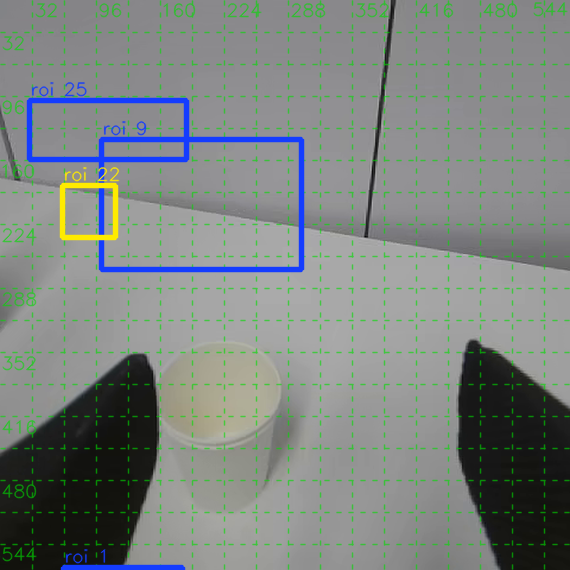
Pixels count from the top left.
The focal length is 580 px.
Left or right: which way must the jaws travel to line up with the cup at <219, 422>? left
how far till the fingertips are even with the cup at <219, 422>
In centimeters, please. 22.8
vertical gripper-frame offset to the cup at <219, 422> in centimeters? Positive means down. 19.7
